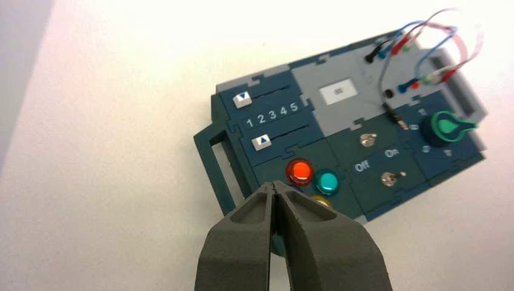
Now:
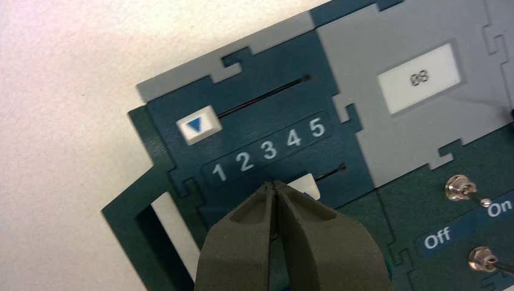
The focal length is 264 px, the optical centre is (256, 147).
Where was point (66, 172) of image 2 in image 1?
[151, 151]
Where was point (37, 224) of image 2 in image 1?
[126, 182]
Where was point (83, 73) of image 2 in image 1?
[170, 100]
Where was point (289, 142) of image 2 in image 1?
[281, 112]
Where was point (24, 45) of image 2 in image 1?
[144, 86]
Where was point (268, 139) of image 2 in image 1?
[272, 110]
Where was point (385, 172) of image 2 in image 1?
[328, 130]
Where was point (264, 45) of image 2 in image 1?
[269, 74]
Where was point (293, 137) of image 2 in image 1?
[283, 110]
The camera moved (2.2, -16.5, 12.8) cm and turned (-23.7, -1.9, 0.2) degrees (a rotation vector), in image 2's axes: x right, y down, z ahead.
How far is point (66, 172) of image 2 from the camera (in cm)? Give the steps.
In image 1: (151, 151)
Lens distortion: small
Corrected for the turn = (151, 151) rotated by (23.7, 1.9, -0.2) degrees = (153, 37)
Shift in y = 37 − 172 = -135 px
Pixels from centre = 37 − 147 = -110 px
Depth = (focal length × move down − pixels from centre × move ahead) ÷ shift = (264 × (-16.5) − (-110) × 12.8) ÷ (-135) = (-4356 − (-1408)) ÷ (-135) = -2948 ÷ (-135) = 21.8 cm
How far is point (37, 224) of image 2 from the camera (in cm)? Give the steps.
In image 1: (126, 182)
Lens distortion: small
Corrected for the turn = (126, 182) rotated by (23.7, 1.9, -0.2) degrees = (133, 71)
Shift in y = 71 − 224 = -153 px
Pixels from centre = 71 − 147 = -76 px
Depth = (focal length × move down − pixels from centre × move ahead) ÷ shift = (264 × (-16.5) − (-76) × 12.8) ÷ (-153) = (-4356 − (-972.8)) ÷ (-153) = -3383.2 ÷ (-153) = 22.1 cm
